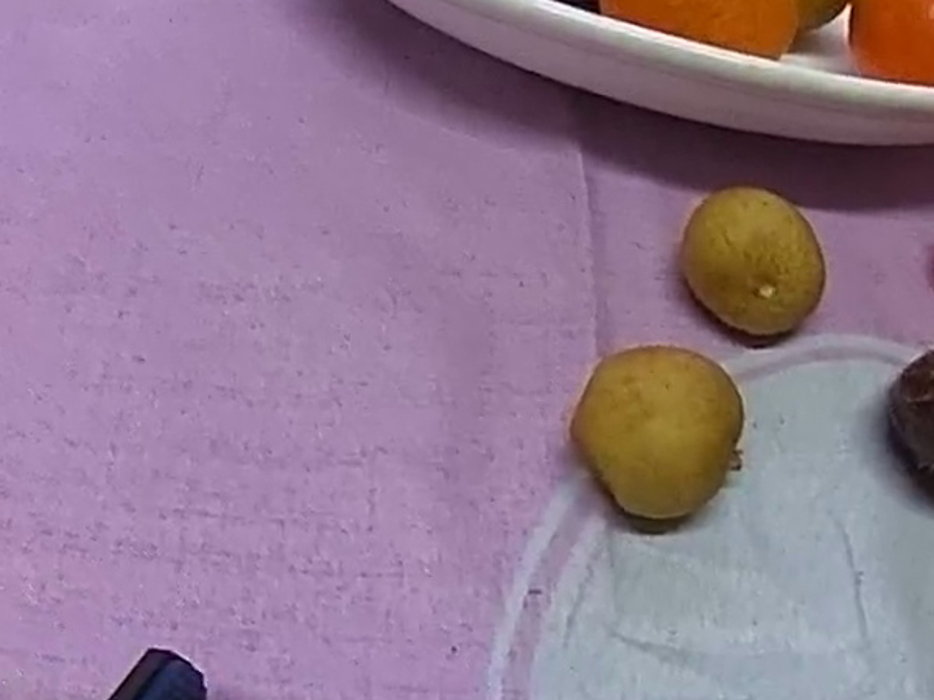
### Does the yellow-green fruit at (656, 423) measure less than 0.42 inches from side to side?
no

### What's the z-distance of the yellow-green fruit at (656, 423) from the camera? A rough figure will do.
14 centimetres

